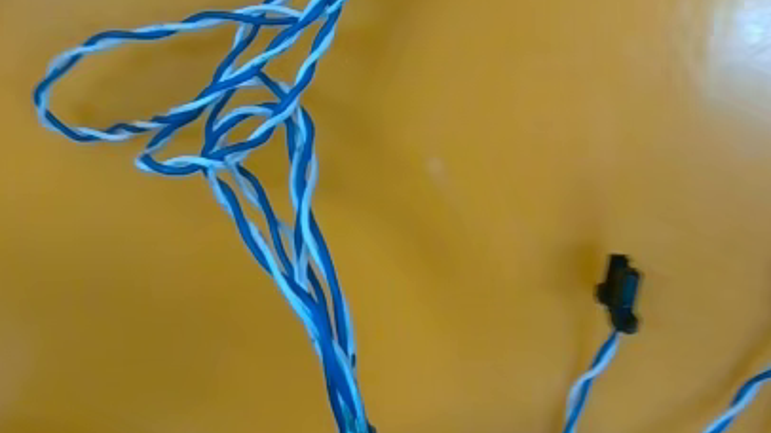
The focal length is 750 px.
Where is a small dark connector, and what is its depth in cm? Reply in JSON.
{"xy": [618, 291], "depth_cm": 12.8}
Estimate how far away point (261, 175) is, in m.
0.136
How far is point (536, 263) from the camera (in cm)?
13.8
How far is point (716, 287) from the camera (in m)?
0.138
